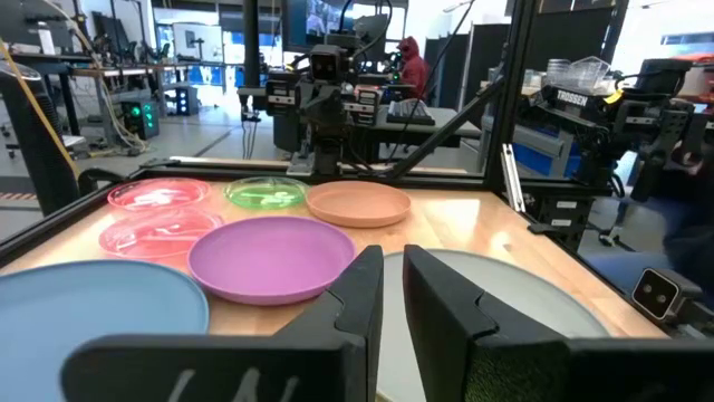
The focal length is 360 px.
Q1. Please report the distance between the lens and the spot at (640, 42). Give it in centimeters. Tell me briefly.
A1. The spot at (640, 42) lies at roughly 350cm from the camera.

Q2. Along the viewing direction, how far away is the spot at (272, 285)? Give it in centimeters. Tell me briefly.
A2. The depth of the spot at (272, 285) is 40cm.

Q3. the depth at the spot at (27, 319)? Give it in centimeters. Tell me briefly.
A3. Along the camera's viewing axis, the spot at (27, 319) is 31cm out.

Q4. I need the actual distance from the spot at (48, 151) to the spot at (126, 159), not the on-screen one. Give it in centimeters. Tell me briefly.
A4. The actual distance between the spot at (48, 151) and the spot at (126, 159) is close to 246cm.

